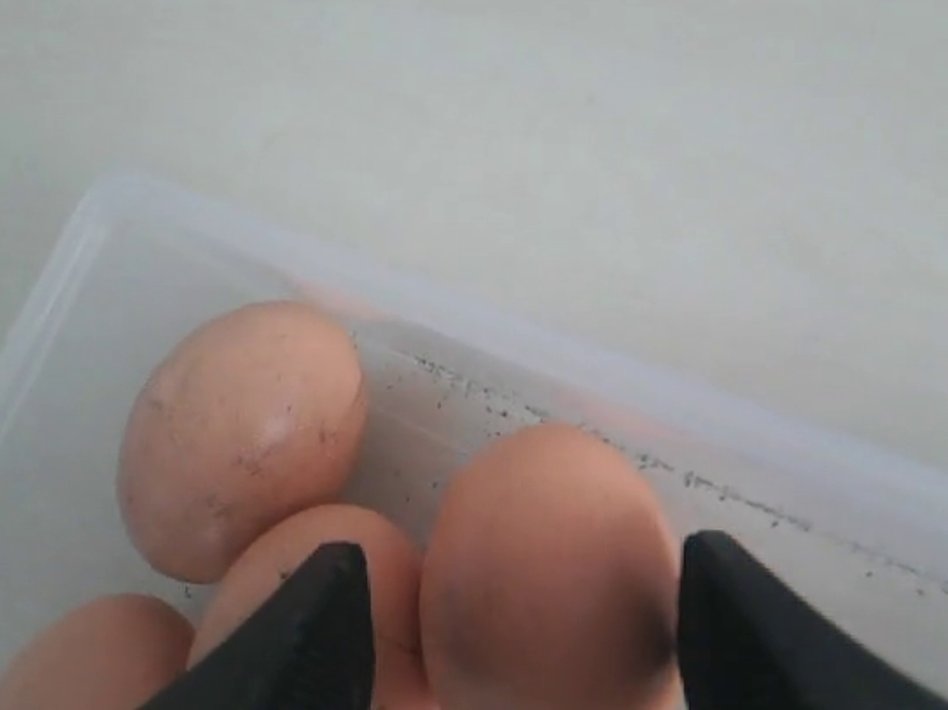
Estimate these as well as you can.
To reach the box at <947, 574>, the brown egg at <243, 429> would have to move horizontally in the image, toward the right.
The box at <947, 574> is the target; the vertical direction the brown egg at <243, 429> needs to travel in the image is down.
